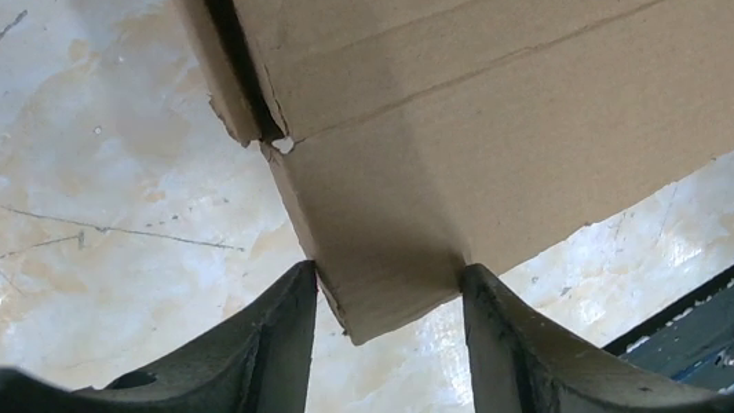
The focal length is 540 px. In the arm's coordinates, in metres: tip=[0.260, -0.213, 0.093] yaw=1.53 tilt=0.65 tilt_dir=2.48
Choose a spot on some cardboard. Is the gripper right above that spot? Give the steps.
Cardboard: at (493, 59)
Where the gripper would land: (396, 277)
Offset right in the picture ~ 0.028 m
Offset up in the picture ~ 0.057 m
Picture right, in the arm's axes = (cos(yaw), sin(yaw)) = (cos(1.53), sin(1.53)) = (0.041, 0.999)
Picture up, in the arm's axes = (-sin(yaw), cos(yaw)) = (-0.999, 0.041)
Move = offset right * picture right + offset up * picture up = 0.028 * (0.041, 0.999) + 0.057 * (-0.999, 0.041) = (-0.056, 0.030) m
Target = tip + move = (0.260, -0.213) + (-0.056, 0.030) = (0.204, -0.183) m
Distance to move = sqrt((-0.056)**2 + 0.030**2) = 0.064 m
Lined up (within 0.02 m)? 0.064 >= 0.02, so no
